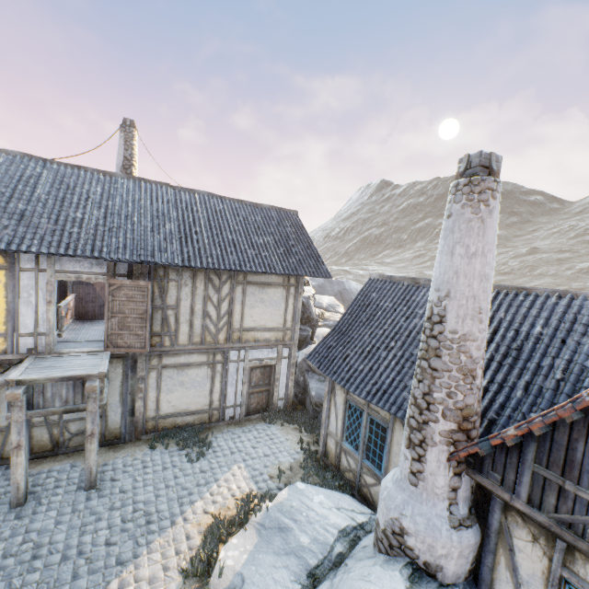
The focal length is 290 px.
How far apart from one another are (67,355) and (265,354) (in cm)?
623

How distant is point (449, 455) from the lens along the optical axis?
15.3 ft

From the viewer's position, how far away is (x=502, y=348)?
604 cm

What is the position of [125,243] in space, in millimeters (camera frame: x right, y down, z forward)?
(-5013, -1516, 8742)

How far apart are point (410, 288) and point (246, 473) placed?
24.1 ft

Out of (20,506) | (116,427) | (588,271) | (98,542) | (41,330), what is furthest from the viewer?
(588,271)

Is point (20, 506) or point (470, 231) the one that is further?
point (20, 506)

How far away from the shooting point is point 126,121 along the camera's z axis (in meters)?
13.6

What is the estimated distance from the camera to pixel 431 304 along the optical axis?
198 inches

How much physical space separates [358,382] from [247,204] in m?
9.24

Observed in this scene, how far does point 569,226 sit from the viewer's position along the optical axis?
6631cm

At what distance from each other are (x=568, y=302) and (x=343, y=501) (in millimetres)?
6789

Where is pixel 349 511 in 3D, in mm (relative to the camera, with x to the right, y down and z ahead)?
(1331, 5269, 7160)

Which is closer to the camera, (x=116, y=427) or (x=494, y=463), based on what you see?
(x=494, y=463)

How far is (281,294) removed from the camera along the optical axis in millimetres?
11594

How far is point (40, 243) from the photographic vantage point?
25.0 feet

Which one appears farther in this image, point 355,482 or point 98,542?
point 355,482

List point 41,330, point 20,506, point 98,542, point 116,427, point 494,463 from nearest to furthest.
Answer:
1. point 494,463
2. point 98,542
3. point 20,506
4. point 41,330
5. point 116,427

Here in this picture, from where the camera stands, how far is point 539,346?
561cm

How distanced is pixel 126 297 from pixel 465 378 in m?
8.84

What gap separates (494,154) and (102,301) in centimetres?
1479

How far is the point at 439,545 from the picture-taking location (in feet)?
14.9

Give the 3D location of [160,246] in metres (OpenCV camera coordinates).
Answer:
(-4.19, -1.51, 9.22)
